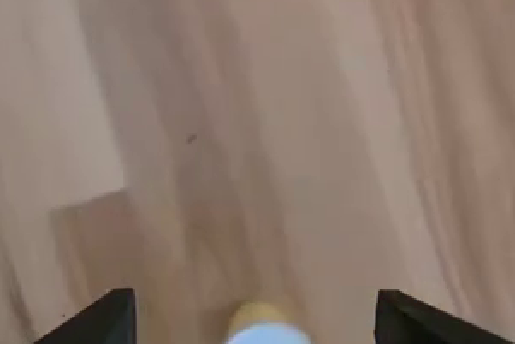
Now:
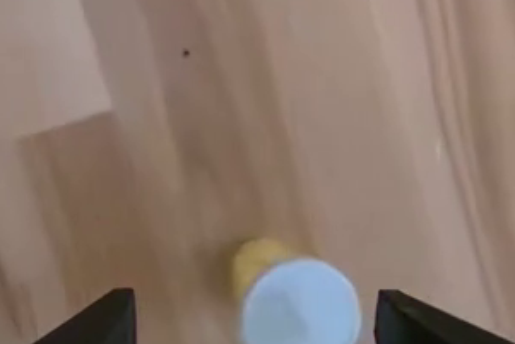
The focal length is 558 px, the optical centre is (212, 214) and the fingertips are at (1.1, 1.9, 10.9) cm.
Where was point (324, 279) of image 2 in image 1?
[288, 340]
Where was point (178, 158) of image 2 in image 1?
[183, 232]
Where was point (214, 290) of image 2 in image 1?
out of view
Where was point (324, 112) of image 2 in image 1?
[313, 191]
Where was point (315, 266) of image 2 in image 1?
[283, 328]
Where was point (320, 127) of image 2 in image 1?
[309, 205]
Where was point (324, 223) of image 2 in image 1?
[310, 291]
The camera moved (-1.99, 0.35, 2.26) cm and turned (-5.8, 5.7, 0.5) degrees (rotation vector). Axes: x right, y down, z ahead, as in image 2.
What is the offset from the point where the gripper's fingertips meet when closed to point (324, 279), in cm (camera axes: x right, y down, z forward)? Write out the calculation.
Same point in image 1: (288, 340)
Lens distortion: small
With the camera's turn undone = (288, 340) rotated by (5.8, -5.7, -0.5) degrees = (232, 281)
Disparity in x = 232 - 324 = -92 px
Pixels from centre = 232 - 212 = 20 px
Depth = (focal length × move right - pixels from centre × move ahead) / disparity = (558 × (-1.99) - 20 × 2.26) / (-92) = (-1110.42 - 45.2) / (-92) = -1155.62 / (-92) = 12.6 cm
Right of the camera = (x - centre x) × depth / focal length = (324 - 212) × 12.6 / 558 = 2.5 cm
Down from the camera = (y - centre y) × depth / focal length = (279 - 214) × 12.6 / 558 = 1.5 cm
Offset = (right, down, depth) - fingertips = (2.5, 1.5, 12.6) - (1.1, 1.9, 10.9) = (1.4, -0.4, 1.7) cm
Would the fingertips close on that exact spot? no
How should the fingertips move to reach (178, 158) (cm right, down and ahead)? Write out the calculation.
Same point in image 1: (183, 232)
Lens distortion: small
With the camera's turn undone = (183, 232) rotated by (5.8, -5.7, -0.5) degrees = (127, 176)
Disparity in x = 127 - 178 = -51 px
Pixels from centre = 127 - 212 = -85 px
Depth = (focal length × move right - pixels from centre × move ahead) / disparity = (558 × (-1.99) - (-85) × 2.26) / (-51) = (-1110.42 - (-192.1)) / (-51) = -918.32 / (-51) = 18.0 cm
Right of the camera = (x - centre x) × depth / focal length = (178 - 212) × 18.0 / 558 = -1.1 cm
Down from the camera = (y - centre y) × depth / focal length = (158 - 214) × 18.0 / 558 = -1.8 cm
Offset = (right, down, depth) - fingertips = (-1.1, -1.8, 18.0) - (1.1, 1.9, 10.9) = (-2.2, -3.7, 7.1) cm
Would the fingertips close on that exact spot? no
